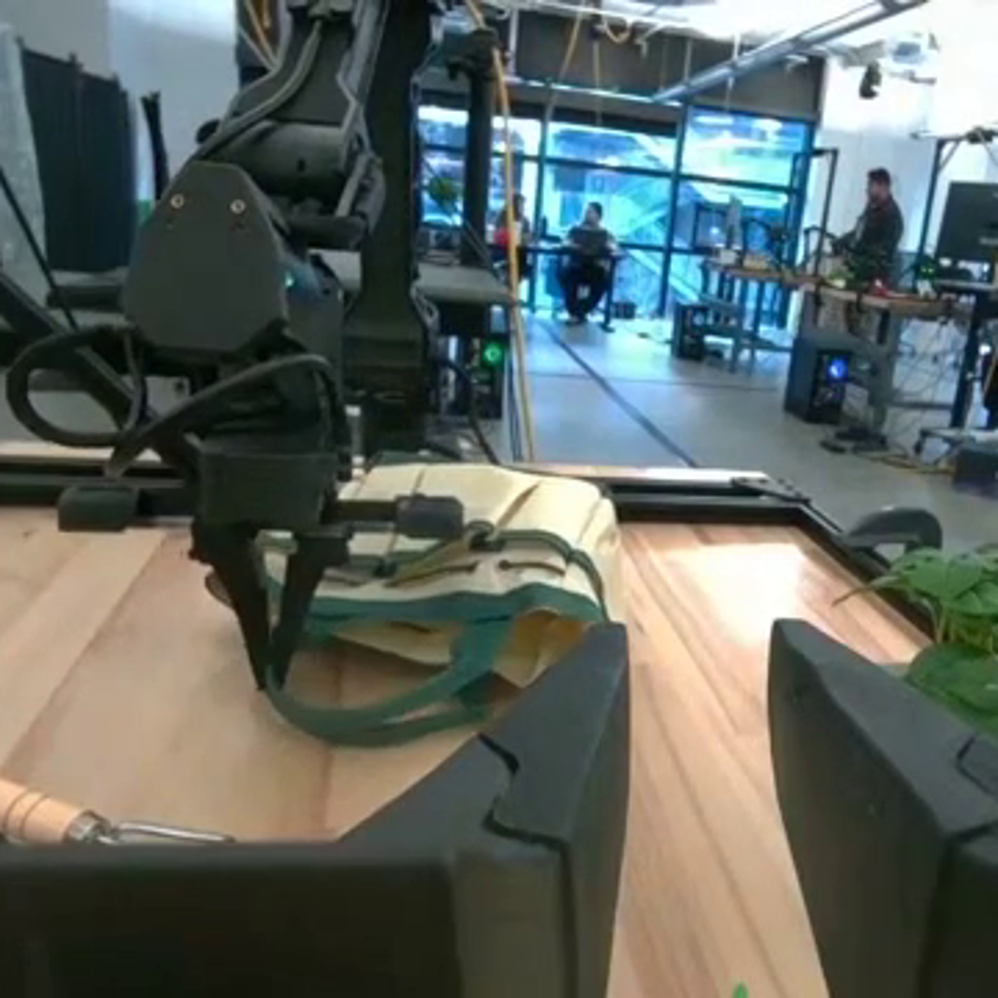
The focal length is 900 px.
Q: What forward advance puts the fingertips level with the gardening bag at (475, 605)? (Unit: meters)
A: 0.281 m
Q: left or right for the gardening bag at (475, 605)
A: left
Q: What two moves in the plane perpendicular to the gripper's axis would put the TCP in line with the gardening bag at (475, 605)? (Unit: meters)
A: left by 0.077 m; down by 0.136 m
